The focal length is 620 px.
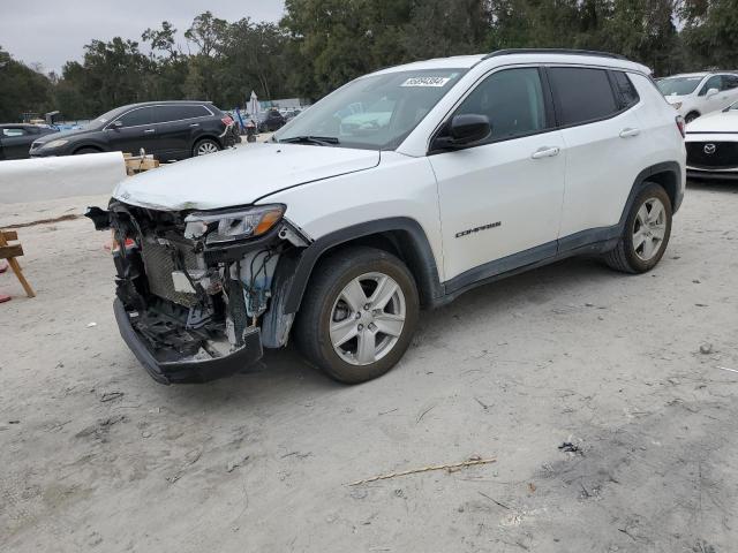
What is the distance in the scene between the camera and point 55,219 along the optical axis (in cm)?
973

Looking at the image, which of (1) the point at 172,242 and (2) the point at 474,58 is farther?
(2) the point at 474,58

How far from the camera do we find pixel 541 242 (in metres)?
4.41

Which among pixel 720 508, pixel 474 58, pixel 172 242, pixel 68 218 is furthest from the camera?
pixel 68 218

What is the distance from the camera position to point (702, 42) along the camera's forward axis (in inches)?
1003

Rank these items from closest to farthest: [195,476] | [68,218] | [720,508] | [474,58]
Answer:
[720,508] < [195,476] < [474,58] < [68,218]

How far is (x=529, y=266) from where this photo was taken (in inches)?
174

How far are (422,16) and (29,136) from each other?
41.4 metres

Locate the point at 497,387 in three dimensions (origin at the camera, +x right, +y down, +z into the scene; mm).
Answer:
(731, 632, 3551)

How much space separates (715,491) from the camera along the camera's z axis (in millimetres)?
2586

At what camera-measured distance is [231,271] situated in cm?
317

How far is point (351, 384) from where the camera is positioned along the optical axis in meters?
3.65

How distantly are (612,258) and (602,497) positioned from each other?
120 inches

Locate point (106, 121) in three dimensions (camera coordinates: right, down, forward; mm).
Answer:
(-5959, -3523, 14195)

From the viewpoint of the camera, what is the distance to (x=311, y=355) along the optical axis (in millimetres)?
3443

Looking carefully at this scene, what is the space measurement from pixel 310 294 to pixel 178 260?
0.82 m

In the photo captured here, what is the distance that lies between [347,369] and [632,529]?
1684 millimetres

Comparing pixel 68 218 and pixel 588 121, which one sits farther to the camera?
pixel 68 218

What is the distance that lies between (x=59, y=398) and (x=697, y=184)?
359 inches

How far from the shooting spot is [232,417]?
3453 millimetres

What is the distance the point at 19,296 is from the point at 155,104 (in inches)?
407

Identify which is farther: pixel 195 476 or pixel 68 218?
pixel 68 218

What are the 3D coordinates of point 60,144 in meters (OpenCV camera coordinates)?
(-6.68, -2.86, 13.52)
